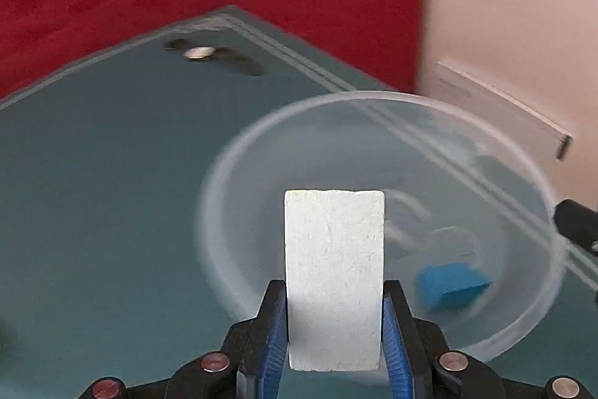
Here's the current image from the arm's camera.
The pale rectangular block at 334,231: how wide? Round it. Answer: Approximately 0.03 m.
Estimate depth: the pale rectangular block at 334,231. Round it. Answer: The pale rectangular block at 334,231 sits about 0.11 m away.
